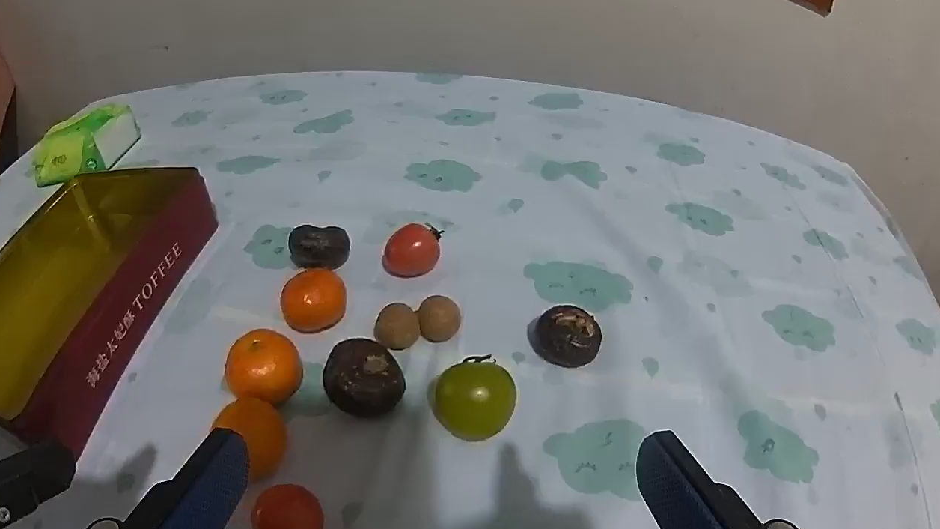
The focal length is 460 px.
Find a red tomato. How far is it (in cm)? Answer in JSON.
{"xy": [411, 252], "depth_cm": 28.1}
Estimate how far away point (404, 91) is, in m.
0.52
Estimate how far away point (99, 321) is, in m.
0.21
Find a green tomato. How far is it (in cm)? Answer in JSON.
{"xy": [474, 393], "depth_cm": 20.1}
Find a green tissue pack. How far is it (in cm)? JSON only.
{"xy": [92, 140], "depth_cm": 39.4}
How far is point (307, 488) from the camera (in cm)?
19.7
